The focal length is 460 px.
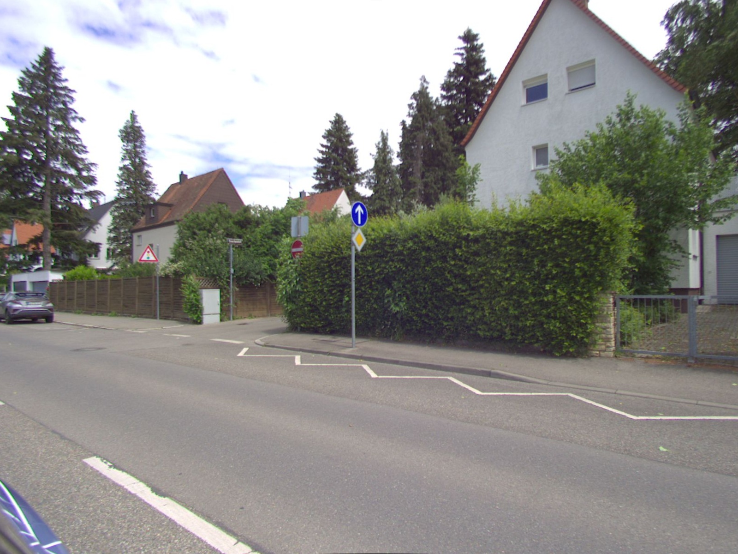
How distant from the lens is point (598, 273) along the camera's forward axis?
28.1 ft

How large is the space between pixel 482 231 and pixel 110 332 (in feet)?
51.7

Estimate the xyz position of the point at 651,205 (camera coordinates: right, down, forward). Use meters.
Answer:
(7.26, -1.78, 11.62)

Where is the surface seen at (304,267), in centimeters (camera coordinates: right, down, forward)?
(-191, -26, 1370)

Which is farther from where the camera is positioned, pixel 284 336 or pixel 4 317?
pixel 4 317

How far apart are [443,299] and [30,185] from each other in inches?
2088

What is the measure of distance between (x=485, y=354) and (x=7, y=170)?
53.2 metres

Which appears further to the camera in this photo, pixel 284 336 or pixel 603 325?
pixel 284 336

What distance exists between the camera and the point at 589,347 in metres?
8.78

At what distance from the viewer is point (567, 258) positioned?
8891 millimetres

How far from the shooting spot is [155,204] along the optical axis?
50.2 m

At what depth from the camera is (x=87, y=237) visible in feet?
176

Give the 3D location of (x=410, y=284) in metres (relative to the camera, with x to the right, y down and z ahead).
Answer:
(1.03, 0.18, 11.36)

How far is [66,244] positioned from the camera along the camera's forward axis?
4956 centimetres

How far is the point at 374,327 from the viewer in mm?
12205

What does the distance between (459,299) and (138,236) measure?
40.0 metres

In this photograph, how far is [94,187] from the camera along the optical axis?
163ft

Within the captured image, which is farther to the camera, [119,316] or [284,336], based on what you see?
[119,316]

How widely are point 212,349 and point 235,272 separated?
8161mm

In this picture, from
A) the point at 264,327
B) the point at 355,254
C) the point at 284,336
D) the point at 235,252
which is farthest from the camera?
the point at 235,252

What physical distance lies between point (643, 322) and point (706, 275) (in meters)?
9.53

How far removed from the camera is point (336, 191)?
191 feet

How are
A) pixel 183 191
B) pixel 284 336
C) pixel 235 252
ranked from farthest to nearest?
1. pixel 183 191
2. pixel 235 252
3. pixel 284 336
